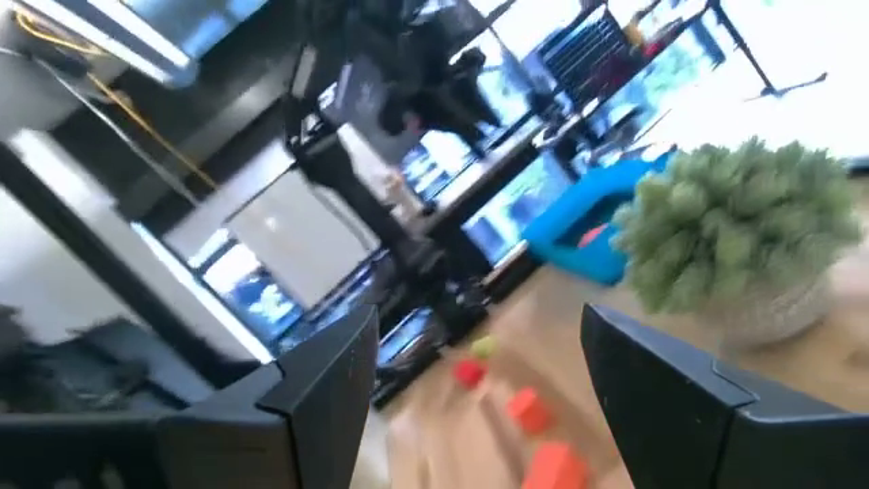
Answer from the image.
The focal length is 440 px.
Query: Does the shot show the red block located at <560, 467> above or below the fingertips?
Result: The red block located at <560, 467> appears below the fingertips in the shot.
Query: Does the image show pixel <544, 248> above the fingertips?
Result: Yes.
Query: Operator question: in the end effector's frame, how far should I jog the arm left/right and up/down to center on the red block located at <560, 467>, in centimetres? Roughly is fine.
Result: Go 8 centimetres right and 22 centimetres down.
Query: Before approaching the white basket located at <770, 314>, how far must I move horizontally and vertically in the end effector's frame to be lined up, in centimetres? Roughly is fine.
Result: Go 21 centimetres right and 9 centimetres down.
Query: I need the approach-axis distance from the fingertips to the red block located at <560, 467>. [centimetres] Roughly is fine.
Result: Approximately 15 centimetres.
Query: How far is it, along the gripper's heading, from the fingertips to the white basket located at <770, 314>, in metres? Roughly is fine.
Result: 0.16 metres or so.
